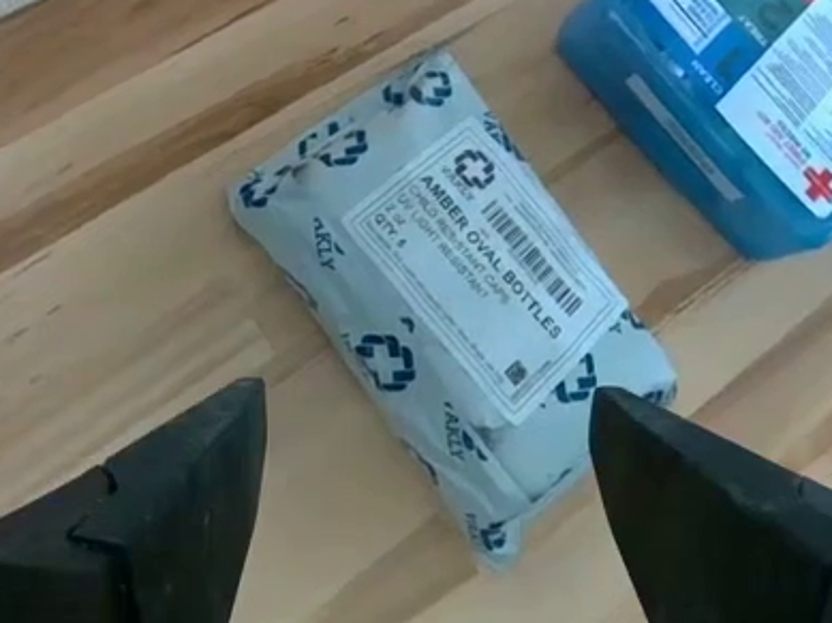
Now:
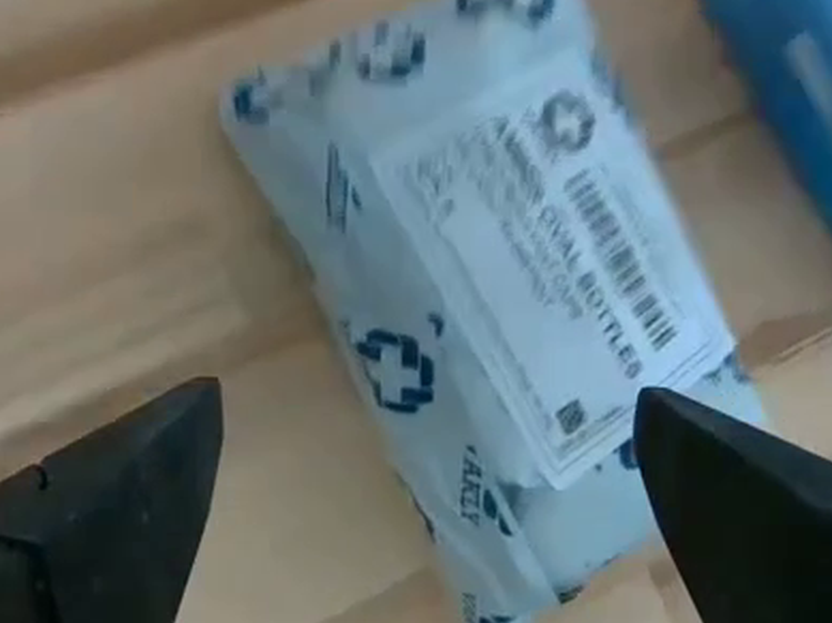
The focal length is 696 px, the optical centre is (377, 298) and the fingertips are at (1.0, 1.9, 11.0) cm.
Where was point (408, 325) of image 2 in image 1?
[389, 328]
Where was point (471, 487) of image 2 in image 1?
[453, 431]
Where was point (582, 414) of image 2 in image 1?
[523, 370]
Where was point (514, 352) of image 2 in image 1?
[466, 334]
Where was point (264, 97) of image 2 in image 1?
[261, 188]
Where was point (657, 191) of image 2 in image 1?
[550, 205]
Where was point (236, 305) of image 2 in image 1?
[263, 341]
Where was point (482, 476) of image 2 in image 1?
[459, 422]
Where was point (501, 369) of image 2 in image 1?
[459, 347]
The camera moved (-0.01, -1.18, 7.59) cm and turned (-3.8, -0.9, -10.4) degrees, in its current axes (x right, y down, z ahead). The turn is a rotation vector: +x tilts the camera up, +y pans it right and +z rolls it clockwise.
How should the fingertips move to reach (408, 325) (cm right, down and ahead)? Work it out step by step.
Same point in image 1: (389, 328)
Lens distortion: small
Corrected for the turn = (389, 328) rotated by (3.8, 0.9, 10.4) degrees = (398, 285)
Parallax in y = 285 - 325 = -40 px
Pixels from centre = 285 - 298 = -13 px
Depth = (focal length * move down - pixels from centre * move ahead) / parallax = (696 * (-1.18) - (-13) * 7.59) / (-40) = (-821.28 - (-98.67)) / (-40) = -722.61 / (-40) = 18.1 cm
Right of the camera = (x - centre x) * depth / focal length = (408 - 377) * 18.1 / 696 = 0.8 cm
Down from the camera = (y - centre y) * depth / focal length = (325 - 298) * 18.1 / 696 = 0.7 cm
From the fingertips = (right, down, depth) - fingertips = (0.8, 0.7, 18.1) - (1.0, 1.9, 11.0) = (-0.2, -1.2, 7.1) cm
Between the fingers? no
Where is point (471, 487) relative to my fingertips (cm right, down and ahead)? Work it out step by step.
Same point in image 1: (453, 431)
Lens distortion: small
Corrected for the turn = (453, 431) rotated by (3.8, 0.9, 10.4) degrees = (442, 396)
Parallax in y = 396 - 487 = -91 px
Pixels from centre = 396 - 298 = 98 px
Depth = (focal length * move down - pixels from centre * move ahead) / parallax = (696 * (-1.18) - 98 * 7.59) / (-91) = (-821.28 - 743.82) / (-91) = -1565.1 / (-91) = 17.2 cm
Right of the camera = (x - centre x) * depth / focal length = (471 - 377) * 17.2 / 696 = 2.3 cm
Down from the camera = (y - centre y) * depth / focal length = (487 - 298) * 17.2 / 696 = 4.7 cm
From the fingertips = (right, down, depth) - fingertips = (2.3, 4.7, 17.2) - (1.0, 1.9, 11.0) = (1.3, 2.8, 6.2) cm
Between the fingers? no
